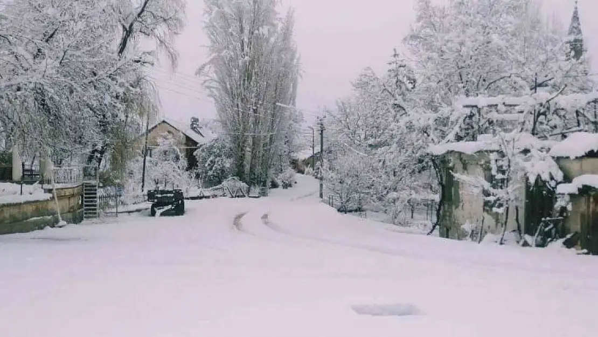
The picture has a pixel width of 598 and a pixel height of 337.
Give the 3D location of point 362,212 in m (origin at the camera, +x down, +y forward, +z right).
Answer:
(2.65, 29.59, 3.88)

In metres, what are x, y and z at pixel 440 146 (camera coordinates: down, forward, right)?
(-0.65, 14.65, 4.25)

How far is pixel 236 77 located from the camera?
119ft

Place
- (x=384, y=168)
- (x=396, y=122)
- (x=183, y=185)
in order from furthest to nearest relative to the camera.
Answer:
(x=183, y=185) > (x=384, y=168) > (x=396, y=122)

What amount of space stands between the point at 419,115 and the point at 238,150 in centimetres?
2130

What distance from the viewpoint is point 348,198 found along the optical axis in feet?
95.3

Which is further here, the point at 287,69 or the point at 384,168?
the point at 287,69

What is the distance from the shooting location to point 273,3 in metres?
38.1

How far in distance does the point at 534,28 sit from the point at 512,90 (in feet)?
35.2

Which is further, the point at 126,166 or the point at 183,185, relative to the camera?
the point at 183,185

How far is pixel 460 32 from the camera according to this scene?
1952 centimetres

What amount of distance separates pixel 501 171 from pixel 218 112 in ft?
91.8

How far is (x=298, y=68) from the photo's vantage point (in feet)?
134

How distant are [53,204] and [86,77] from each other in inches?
206

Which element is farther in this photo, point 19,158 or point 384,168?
point 384,168

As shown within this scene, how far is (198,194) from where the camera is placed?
117 ft

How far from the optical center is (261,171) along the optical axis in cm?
3828

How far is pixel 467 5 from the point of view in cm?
2112

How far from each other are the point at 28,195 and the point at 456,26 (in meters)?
17.2

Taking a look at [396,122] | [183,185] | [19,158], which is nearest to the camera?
[19,158]

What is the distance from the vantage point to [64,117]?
12.2 m

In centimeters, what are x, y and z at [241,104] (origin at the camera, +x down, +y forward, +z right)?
(-481, 3656, -431)

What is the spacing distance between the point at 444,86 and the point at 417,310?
16423mm
